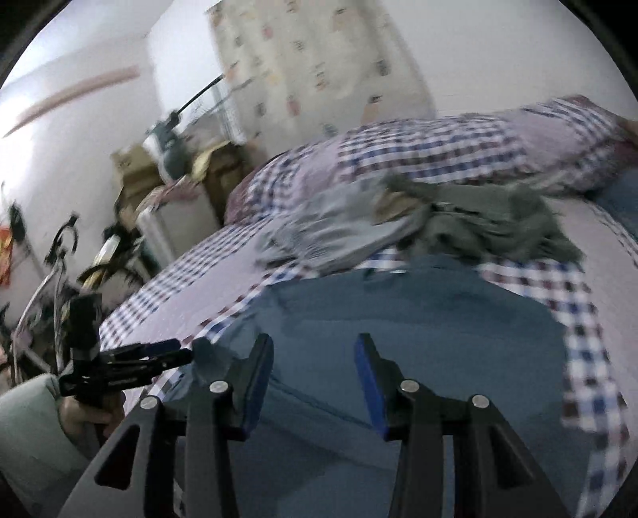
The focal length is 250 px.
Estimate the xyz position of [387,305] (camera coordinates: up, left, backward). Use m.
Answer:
(-0.040, -0.103, -0.338)

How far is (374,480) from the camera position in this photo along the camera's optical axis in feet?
0.478

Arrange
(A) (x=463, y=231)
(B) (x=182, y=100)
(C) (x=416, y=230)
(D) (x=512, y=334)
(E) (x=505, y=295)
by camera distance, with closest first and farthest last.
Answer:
(D) (x=512, y=334)
(E) (x=505, y=295)
(A) (x=463, y=231)
(C) (x=416, y=230)
(B) (x=182, y=100)

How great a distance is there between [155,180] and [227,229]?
0.910 metres

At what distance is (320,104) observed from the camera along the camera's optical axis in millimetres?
1115

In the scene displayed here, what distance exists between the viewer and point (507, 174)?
1.702 feet

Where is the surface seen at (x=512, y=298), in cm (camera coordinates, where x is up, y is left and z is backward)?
(-3.1, -28.8, -27.2)

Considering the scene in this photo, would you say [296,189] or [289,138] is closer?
[296,189]

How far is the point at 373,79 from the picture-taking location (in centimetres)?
90.5

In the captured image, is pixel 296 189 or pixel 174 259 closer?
pixel 296 189

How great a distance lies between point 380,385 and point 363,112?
4.378ft

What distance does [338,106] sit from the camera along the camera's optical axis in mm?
1082

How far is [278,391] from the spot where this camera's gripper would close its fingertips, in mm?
157

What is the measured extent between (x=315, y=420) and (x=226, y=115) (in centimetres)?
181.3

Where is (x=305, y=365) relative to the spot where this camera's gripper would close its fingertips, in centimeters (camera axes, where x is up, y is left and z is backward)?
(-7.2, 1.3, -15.5)

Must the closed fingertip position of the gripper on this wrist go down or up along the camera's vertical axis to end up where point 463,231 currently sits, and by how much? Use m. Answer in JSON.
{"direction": "up", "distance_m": 0.111}

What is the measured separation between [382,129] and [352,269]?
25.96 inches

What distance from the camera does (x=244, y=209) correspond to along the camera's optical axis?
1.013m

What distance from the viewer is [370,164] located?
73.3cm

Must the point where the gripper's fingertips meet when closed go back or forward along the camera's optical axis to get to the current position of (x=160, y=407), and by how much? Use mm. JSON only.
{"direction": "back", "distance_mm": 69}

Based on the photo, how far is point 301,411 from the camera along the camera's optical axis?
222 mm

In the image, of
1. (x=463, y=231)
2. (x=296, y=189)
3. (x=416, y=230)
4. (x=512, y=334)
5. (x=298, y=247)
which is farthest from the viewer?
(x=296, y=189)

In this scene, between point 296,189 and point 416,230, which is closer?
point 416,230

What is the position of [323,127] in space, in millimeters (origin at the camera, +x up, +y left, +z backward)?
(839, -48, -1199)

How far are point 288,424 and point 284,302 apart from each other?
246 mm

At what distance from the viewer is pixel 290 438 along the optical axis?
203mm

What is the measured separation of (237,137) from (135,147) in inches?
31.26
